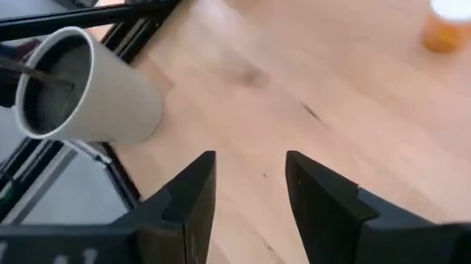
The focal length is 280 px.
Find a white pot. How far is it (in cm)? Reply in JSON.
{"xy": [83, 89], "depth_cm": 33.0}
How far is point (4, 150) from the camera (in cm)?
65.9
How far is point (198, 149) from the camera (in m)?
0.362
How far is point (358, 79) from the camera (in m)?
0.300
